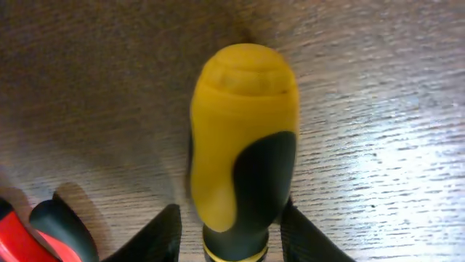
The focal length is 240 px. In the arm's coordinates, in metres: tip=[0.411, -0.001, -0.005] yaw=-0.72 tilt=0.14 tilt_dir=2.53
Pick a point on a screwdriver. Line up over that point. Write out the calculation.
Screwdriver: at (243, 145)
Going straight down, the gripper lands at: (229, 216)
Offset right in the image ≈ 0.005 m
Offset up in the image ≈ 0.039 m
Image right, in the arm's axes = (cos(yaw), sin(yaw)) = (cos(-0.72), sin(-0.72)) = (0.752, -0.659)
Image up, in the arm's axes = (-sin(yaw), cos(yaw)) = (0.659, 0.752)
Move = offset right * image right + offset up * image up = 0.005 * (0.752, -0.659) + 0.039 * (0.659, 0.752) = (0.029, 0.026) m
New position = tip + move = (0.411, -0.001) + (0.029, 0.026) = (0.440, 0.025) m
Length of the move = sqrt(0.029^2 + 0.026^2) = 0.039 m
Lined up already (within 0.02 m)? 0.039 >= 0.02, so no
